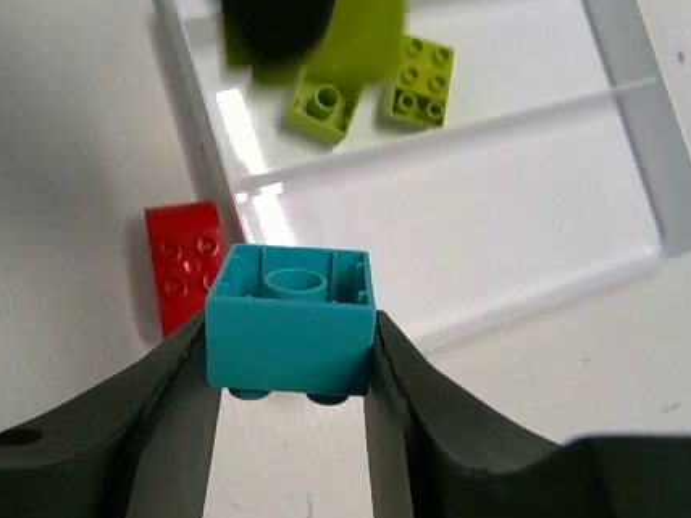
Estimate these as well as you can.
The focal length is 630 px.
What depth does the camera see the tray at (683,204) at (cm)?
About 38.0 cm

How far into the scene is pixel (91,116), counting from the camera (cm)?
About 30.4 cm

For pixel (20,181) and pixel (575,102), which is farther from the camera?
Pixel (575,102)

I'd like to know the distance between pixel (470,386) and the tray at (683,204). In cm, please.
About 17.0 cm

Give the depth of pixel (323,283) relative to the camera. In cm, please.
About 13.0 cm

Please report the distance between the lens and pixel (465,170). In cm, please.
About 36.2 cm

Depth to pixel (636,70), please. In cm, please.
About 38.5 cm

